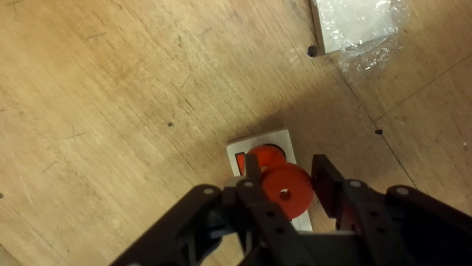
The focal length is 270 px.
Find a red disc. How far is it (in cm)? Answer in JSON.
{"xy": [285, 179], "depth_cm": 15.8}
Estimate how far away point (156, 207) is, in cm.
24.7
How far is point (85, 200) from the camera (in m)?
0.245
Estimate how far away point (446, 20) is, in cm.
21.6
